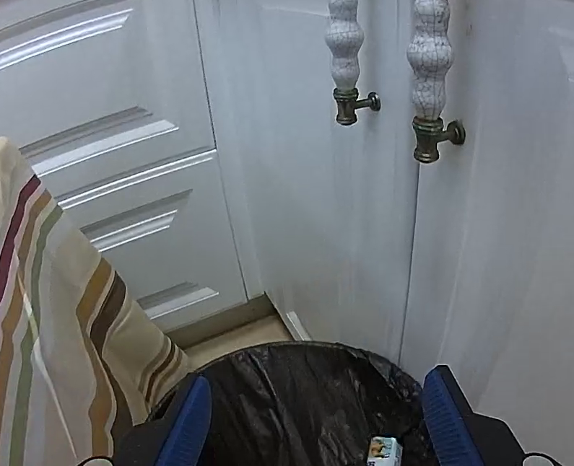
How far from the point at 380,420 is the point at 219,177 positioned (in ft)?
1.439

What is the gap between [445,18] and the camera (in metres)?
0.180

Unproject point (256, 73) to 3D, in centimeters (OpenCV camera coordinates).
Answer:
(-3.7, -18.6, 49.2)

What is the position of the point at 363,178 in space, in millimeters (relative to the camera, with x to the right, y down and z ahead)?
(59, -43, 342)

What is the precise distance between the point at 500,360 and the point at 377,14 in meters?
0.231

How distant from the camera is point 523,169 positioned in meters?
0.192

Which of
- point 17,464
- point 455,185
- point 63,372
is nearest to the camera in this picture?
point 17,464

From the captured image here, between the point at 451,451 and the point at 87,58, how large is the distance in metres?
0.583

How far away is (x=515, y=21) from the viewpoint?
166 millimetres

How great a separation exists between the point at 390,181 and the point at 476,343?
0.127 m

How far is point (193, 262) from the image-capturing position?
2.431 ft

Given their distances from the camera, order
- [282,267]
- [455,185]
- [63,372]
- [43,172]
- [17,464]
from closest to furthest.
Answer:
[17,464]
[455,185]
[63,372]
[43,172]
[282,267]

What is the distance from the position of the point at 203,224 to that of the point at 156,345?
229mm

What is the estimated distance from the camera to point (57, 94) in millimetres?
507

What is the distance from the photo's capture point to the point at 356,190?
1.183 ft

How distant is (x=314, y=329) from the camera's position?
0.616 m

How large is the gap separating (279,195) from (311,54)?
229mm

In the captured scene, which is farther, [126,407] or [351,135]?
[126,407]

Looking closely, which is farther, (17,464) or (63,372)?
(63,372)

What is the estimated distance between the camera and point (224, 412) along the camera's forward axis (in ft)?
1.315

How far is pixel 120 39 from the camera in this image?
51.0cm

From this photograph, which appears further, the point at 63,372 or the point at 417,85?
the point at 63,372

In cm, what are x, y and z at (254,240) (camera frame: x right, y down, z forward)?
(-5.6, 1.3, 76.7)
